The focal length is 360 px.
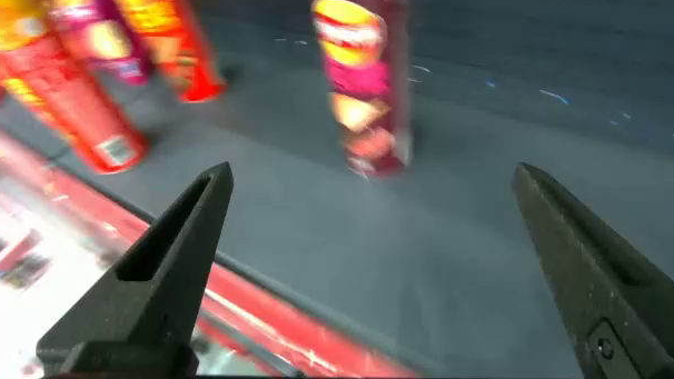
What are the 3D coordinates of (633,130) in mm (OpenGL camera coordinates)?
(288, 57, -349)

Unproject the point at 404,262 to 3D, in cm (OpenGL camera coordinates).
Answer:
(5.9, -6.4, -31.9)

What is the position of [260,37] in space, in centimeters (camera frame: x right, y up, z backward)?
(-11.1, 22.5, -54.2)

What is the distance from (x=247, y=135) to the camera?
452 millimetres

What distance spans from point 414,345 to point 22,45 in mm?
414

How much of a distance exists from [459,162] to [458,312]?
0.528 ft

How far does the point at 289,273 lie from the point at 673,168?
37.5 centimetres

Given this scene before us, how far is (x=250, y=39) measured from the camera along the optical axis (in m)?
0.556

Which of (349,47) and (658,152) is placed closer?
(349,47)

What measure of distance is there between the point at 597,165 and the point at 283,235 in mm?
318

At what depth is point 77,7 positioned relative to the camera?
1.753 ft

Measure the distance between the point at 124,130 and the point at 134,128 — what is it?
0.062ft

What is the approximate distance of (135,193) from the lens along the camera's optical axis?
1.344 ft

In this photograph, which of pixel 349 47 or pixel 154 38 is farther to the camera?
pixel 154 38

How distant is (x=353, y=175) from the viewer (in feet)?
1.279

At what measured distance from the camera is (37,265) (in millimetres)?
779

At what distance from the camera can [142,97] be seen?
53.6cm

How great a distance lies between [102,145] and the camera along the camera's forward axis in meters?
0.408

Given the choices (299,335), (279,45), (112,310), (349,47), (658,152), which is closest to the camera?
(112,310)

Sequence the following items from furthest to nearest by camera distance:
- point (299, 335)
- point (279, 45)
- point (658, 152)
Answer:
point (279, 45)
point (658, 152)
point (299, 335)

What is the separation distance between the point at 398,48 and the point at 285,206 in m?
0.189

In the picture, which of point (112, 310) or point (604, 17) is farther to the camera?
point (604, 17)

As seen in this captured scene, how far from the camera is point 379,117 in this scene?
12.21 inches
